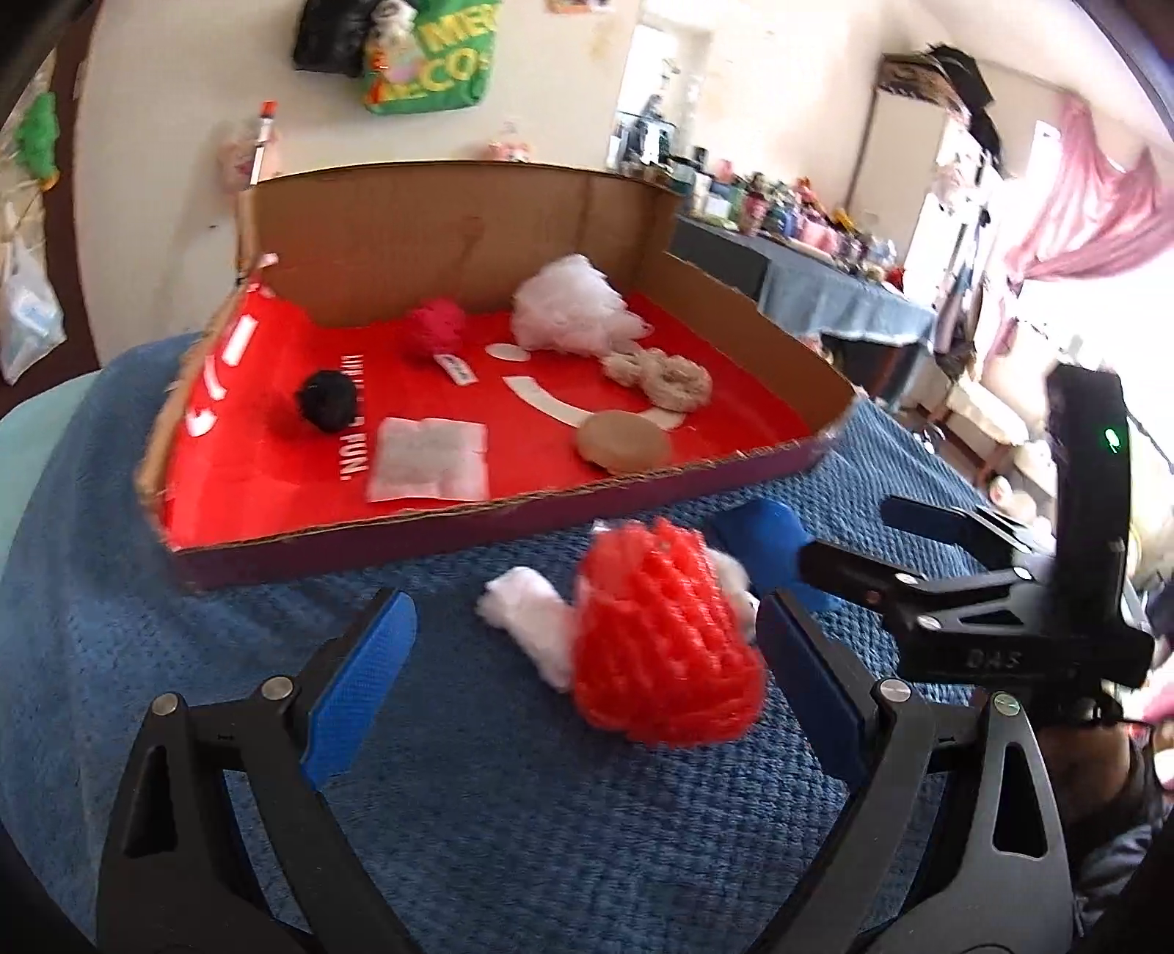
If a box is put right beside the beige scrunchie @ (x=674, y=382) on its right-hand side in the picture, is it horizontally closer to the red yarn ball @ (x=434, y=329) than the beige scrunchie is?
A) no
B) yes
A
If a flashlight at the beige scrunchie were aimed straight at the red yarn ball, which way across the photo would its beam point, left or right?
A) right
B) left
B
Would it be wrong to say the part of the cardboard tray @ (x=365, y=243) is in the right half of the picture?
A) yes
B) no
A
